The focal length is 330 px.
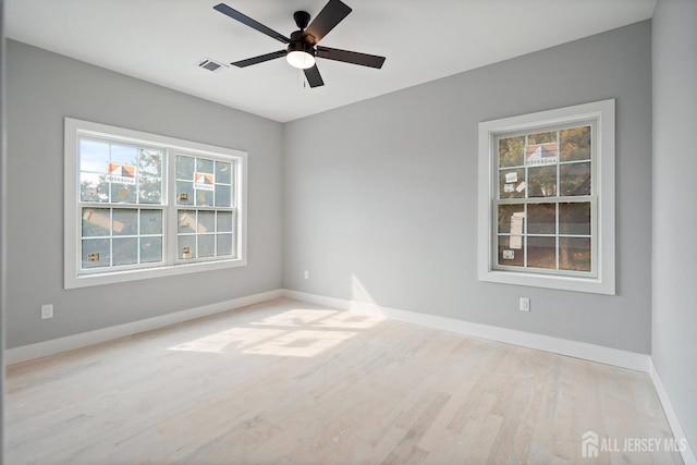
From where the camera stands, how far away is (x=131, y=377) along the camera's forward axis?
8.73 feet

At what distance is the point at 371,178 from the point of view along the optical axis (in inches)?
172

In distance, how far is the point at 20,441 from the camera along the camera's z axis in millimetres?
1886

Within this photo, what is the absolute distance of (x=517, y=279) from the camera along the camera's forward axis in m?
3.27

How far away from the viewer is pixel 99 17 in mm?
2631

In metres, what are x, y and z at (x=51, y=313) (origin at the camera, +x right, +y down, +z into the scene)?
(-2.86, 0.78, 3.14)

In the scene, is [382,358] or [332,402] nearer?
[332,402]

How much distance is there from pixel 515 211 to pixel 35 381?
4529 millimetres

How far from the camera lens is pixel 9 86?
115 inches

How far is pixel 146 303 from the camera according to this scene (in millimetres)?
3814

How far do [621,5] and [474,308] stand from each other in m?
2.87

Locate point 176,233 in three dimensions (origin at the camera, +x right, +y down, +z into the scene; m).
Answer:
(-2.21, 0.01, 4.20)

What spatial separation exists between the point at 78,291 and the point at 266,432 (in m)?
2.69

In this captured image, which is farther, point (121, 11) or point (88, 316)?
point (88, 316)

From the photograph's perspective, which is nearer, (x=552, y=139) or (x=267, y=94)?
(x=552, y=139)

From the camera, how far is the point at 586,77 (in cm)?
293

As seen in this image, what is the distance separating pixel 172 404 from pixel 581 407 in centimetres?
281

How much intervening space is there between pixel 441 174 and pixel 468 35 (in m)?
1.39

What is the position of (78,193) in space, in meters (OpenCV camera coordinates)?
(-2.77, -0.40, 3.35)

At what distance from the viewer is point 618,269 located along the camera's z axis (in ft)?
9.19

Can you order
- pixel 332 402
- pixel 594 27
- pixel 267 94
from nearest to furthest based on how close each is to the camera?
pixel 332 402 → pixel 594 27 → pixel 267 94

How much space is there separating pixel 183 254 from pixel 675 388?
481 centimetres

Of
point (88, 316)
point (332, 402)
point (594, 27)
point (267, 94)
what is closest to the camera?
point (332, 402)
